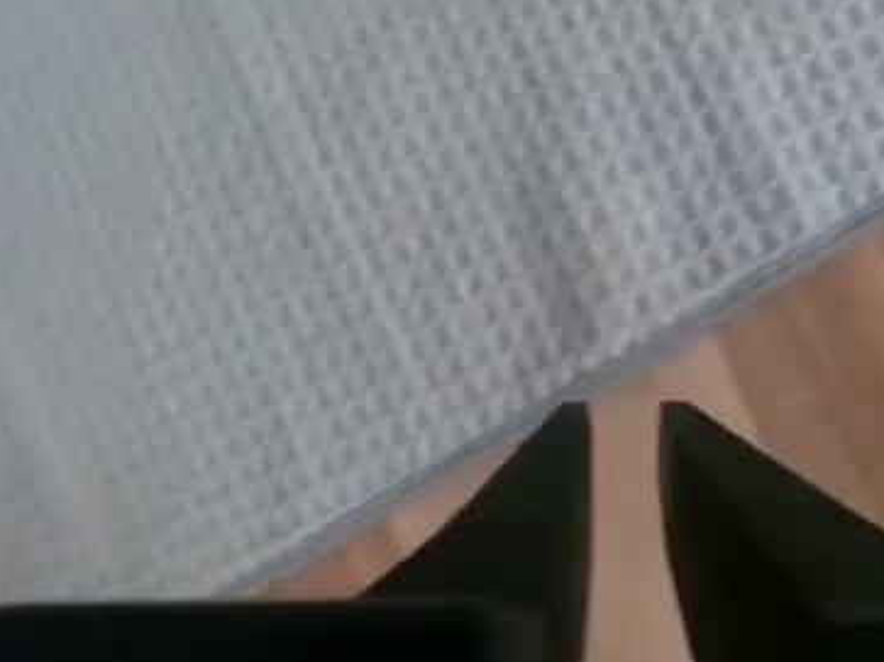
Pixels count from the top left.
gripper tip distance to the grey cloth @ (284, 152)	0.131 meters
